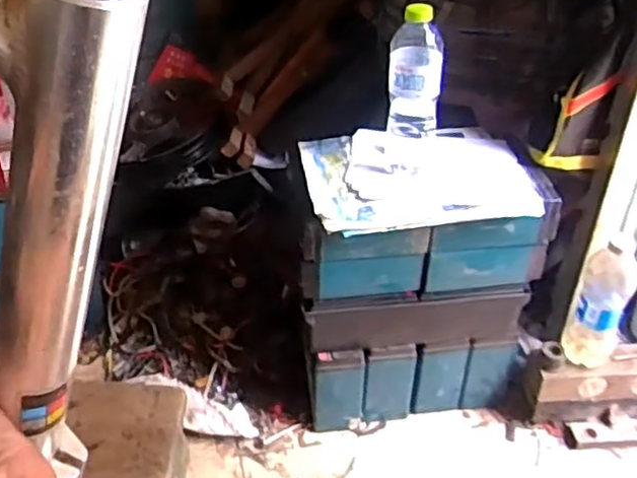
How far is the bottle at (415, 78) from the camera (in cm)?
85.4
